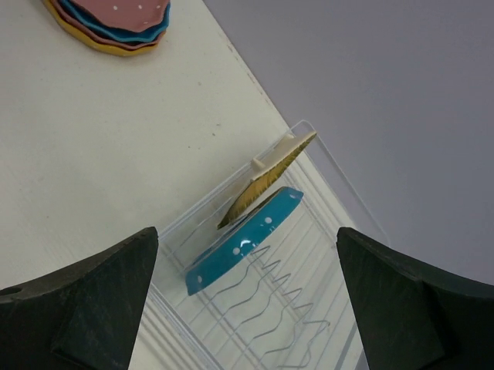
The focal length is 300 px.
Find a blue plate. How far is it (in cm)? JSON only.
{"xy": [255, 227], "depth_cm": 31.6}
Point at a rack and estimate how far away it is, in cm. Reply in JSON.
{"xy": [276, 312], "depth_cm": 52.1}
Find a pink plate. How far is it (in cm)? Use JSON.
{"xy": [134, 15], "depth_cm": 46.7}
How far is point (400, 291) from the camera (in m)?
0.09
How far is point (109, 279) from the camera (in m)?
0.10
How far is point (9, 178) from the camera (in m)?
0.35
